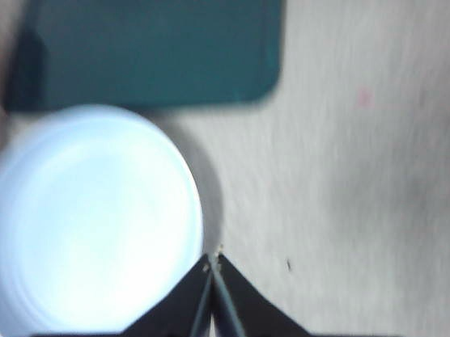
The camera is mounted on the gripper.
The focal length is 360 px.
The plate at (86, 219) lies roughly 8.5 inches from the fingertips.
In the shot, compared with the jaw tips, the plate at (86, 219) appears higher.
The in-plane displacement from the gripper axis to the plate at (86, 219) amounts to 4.2 inches to the left and 2.4 inches down.
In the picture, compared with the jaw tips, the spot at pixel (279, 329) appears lower.
